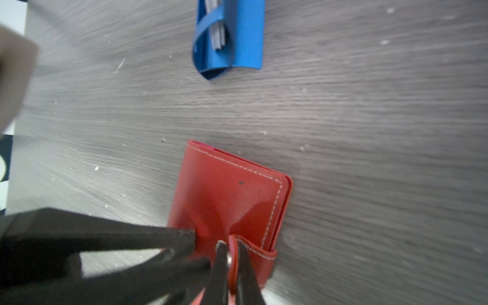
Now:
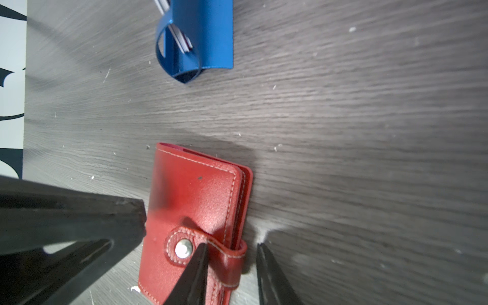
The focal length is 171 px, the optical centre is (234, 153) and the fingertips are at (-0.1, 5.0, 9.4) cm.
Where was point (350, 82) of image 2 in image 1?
[381, 90]
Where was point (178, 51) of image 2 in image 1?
[208, 48]
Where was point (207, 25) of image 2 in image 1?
[240, 25]
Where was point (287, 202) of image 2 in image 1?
[312, 201]
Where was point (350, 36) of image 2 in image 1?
[383, 49]
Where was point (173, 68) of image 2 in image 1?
[201, 64]
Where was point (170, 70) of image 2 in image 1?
[198, 65]
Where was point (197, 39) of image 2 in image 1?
[232, 37]
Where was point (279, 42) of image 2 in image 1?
[311, 48]
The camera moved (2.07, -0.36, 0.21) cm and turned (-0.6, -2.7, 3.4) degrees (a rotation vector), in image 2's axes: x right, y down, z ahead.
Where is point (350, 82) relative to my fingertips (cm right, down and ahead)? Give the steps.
Same point in image 1: (381, 90)
Lens distortion: small
With the camera's turn undone = (381, 90) rotated by (0.6, 2.7, -3.4) degrees = (392, 76)
Parallax in x = 392 - 350 = 42 px
Pixels from centre = 392 - 234 = 158 px
Depth = (focal length · move right - pixels from centre · move ahead) / parallax = (171 · 2.07 - 158 · 0.21) / 42 = (353.97 - 33.18) / 42 = 320.79 / 42 = 7.6 cm
Right of the camera ≈ 5.2 cm
Down from the camera ≈ -3.0 cm
Offset = (right, down, depth) - fingertips = (5.2, -3.0, 7.6) - (-0.1, 5.0, 9.4) = (5.3, -8.0, -1.8) cm
Between the fingers? no
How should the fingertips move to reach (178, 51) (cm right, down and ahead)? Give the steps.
Same point in image 1: (208, 48)
Lens distortion: small
With the camera's turn undone = (208, 48) rotated by (0.6, 2.7, -3.4) degrees = (210, 48)
Parallax in x = 210 - 178 = 32 px
Pixels from centre = 210 - 234 = -24 px
Depth = (focal length · move right - pixels from centre · move ahead) / parallax = (171 · 2.07 - (-24) · 0.21) / 32 = (353.97 - (-5.04)) / 32 = 359.01 / 32 = 11.2 cm
Right of the camera ≈ -3.7 cm
Down from the camera ≈ -6.2 cm
Offset = (right, down, depth) - fingertips = (-3.7, -6.2, 11.2) - (-0.1, 5.0, 9.4) = (-3.6, -11.2, 1.8) cm
Between the fingers? no
